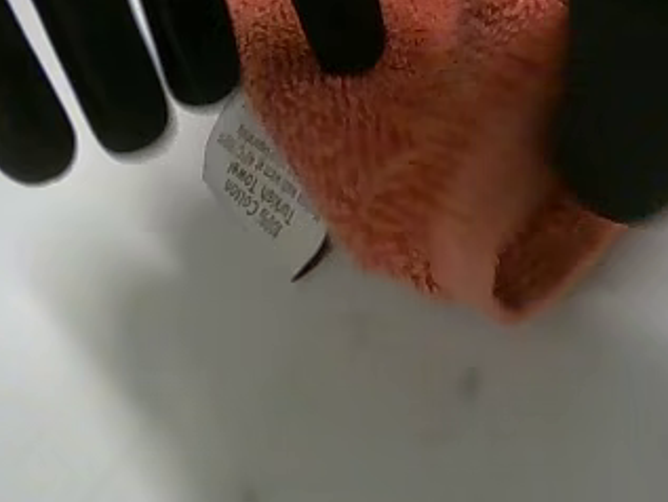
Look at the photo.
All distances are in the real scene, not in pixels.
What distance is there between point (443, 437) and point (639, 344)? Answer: The distance separating point (443, 437) and point (639, 344) is roughly 0.030 m.
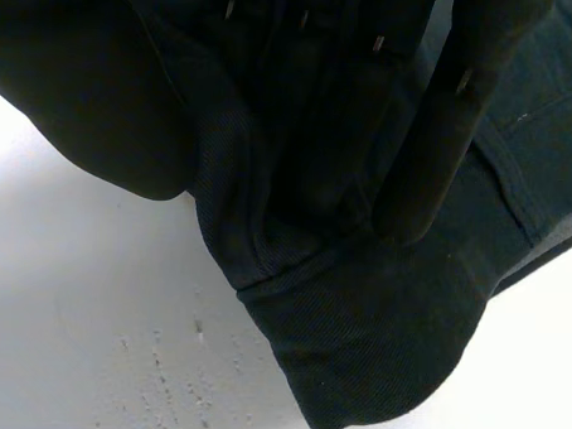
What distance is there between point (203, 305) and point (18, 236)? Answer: The distance separating point (203, 305) and point (18, 236) is roughly 0.053 m.
